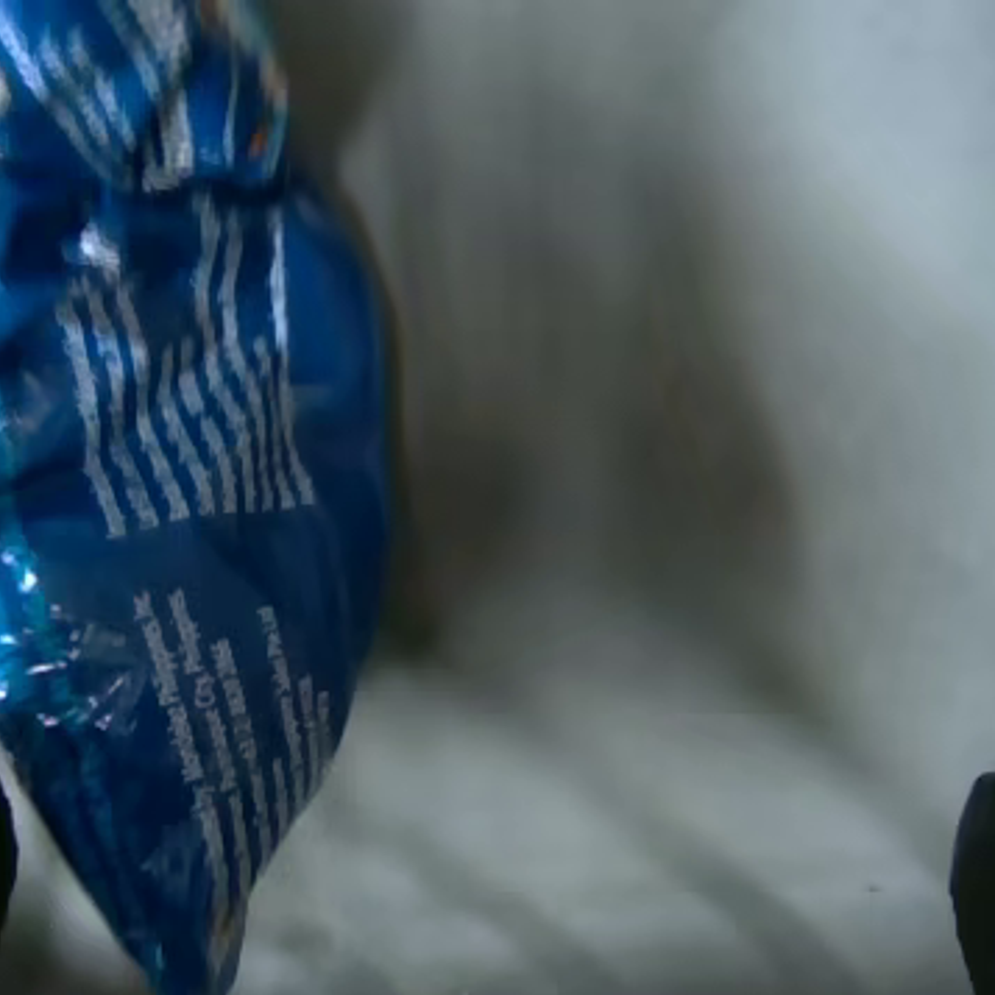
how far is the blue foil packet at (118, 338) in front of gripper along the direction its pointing 0.6 inches.
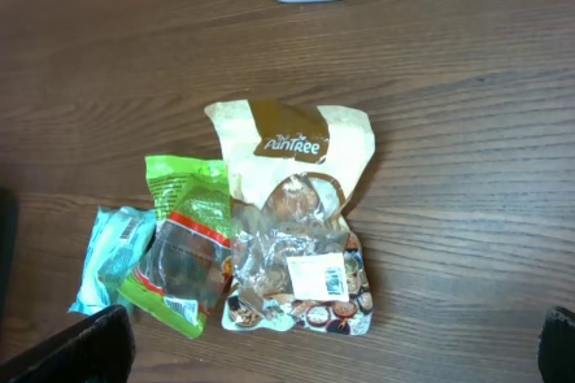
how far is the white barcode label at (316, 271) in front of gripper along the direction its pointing 8.4 inches.
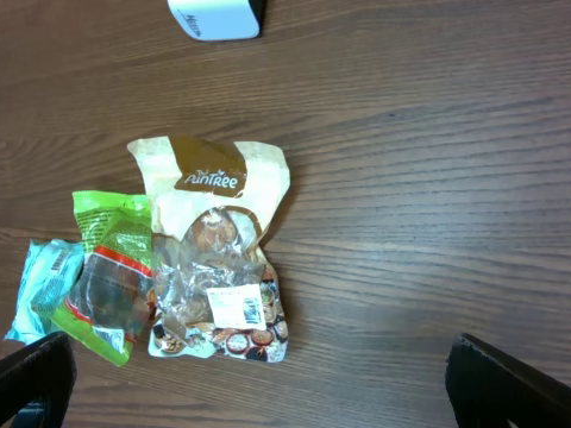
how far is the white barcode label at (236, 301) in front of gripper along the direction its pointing 7.9 inches.
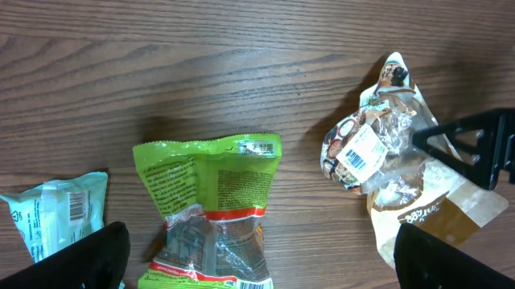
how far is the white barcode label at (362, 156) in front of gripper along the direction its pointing 5.9 inches.
